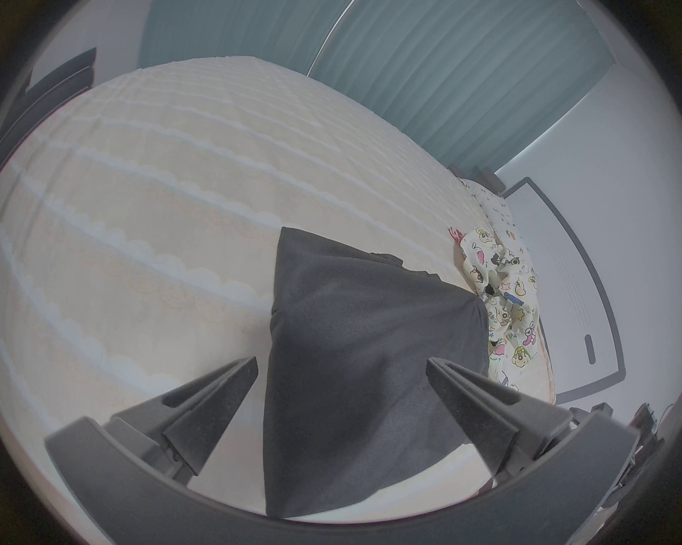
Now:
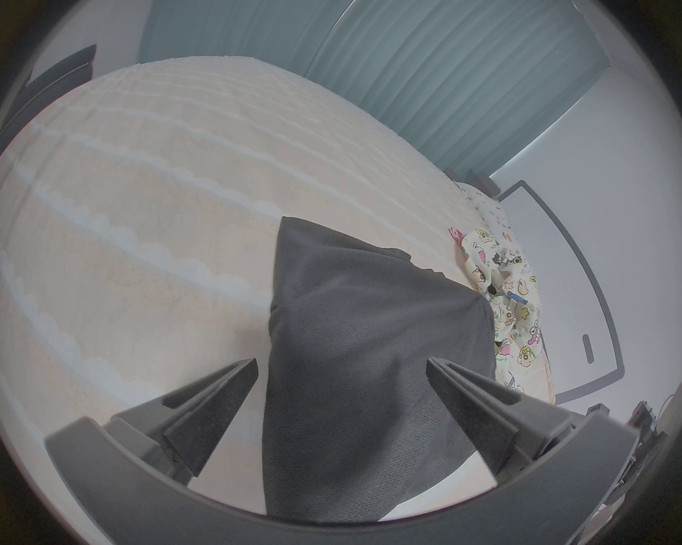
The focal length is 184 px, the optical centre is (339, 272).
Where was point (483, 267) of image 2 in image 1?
[481, 268]
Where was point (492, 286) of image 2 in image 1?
[490, 287]
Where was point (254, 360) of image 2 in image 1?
[253, 358]
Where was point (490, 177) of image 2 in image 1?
[496, 173]
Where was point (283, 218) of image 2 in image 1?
[283, 229]
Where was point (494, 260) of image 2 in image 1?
[493, 260]
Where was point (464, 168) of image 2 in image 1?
[469, 165]
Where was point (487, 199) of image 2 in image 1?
[492, 196]
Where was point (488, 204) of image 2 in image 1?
[493, 201]
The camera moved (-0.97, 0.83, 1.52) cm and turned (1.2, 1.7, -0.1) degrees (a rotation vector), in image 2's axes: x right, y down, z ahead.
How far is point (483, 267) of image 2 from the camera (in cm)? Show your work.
Same point in image 1: (481, 268)
Lens distortion: too large to triangulate
Depth ≈ 31.1 cm
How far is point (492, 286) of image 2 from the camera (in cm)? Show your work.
Same point in image 1: (490, 287)
Lens distortion: too large to triangulate
Depth ≈ 30.7 cm
